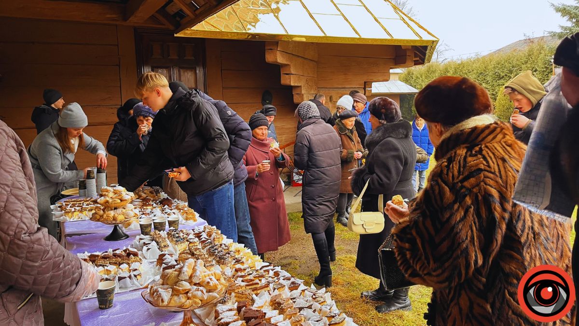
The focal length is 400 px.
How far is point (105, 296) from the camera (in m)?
1.771
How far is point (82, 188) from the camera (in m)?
3.838
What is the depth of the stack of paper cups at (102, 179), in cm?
396.5
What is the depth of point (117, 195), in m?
2.713
